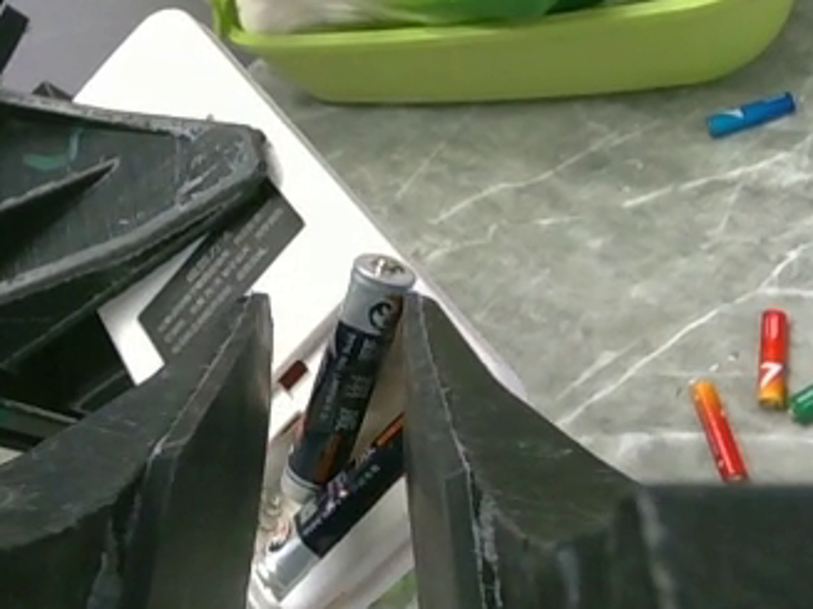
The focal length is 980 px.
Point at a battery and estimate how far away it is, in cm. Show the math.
Pixel: (376, 297)
Edges: (308, 496), (389, 256)
Apparent size = sqrt((389 - 308)^2 + (496 - 256)^2) = 253 px
Real size: about 4.0 cm
Distance = focal length * real size / apparent size = 980 * 4.0 / 253 = 15.5 cm
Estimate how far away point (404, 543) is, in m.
0.146
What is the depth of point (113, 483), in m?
0.079
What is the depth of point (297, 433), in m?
0.160
